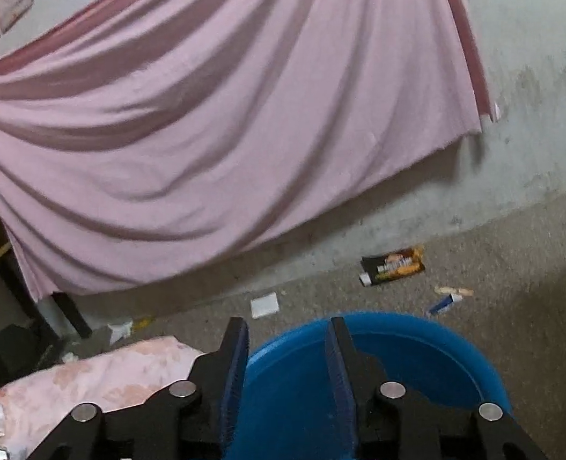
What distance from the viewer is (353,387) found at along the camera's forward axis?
0.079 m

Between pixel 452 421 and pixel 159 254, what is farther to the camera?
pixel 159 254

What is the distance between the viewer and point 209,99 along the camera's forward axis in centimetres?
88.0

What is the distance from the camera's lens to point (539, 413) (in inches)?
18.29

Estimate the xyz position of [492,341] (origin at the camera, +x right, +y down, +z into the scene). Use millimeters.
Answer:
(533, 278, 678)

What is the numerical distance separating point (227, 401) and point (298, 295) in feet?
3.476

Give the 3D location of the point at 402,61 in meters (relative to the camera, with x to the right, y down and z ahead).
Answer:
(0.333, -0.472, 0.792)

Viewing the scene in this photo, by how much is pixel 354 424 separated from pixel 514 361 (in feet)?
2.642

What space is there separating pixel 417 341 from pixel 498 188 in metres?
1.035

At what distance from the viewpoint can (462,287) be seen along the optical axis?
0.875 m

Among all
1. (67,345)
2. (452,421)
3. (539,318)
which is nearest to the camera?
(452,421)

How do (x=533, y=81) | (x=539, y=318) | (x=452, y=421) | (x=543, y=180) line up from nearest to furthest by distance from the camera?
(x=452, y=421) → (x=539, y=318) → (x=533, y=81) → (x=543, y=180)

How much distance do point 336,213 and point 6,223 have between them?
4.061ft

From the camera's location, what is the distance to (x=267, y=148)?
921mm

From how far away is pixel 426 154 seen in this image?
0.901 meters

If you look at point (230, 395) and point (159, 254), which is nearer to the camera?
point (230, 395)

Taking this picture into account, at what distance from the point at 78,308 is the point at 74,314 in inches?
1.27

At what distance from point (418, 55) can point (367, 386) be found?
37.42 inches

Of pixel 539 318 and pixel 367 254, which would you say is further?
pixel 367 254

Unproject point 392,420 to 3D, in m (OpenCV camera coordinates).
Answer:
(0.027, 0.046, 0.068)

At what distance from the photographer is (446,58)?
0.766 metres

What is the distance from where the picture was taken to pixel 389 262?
1.100 meters

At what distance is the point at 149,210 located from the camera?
97.9 centimetres
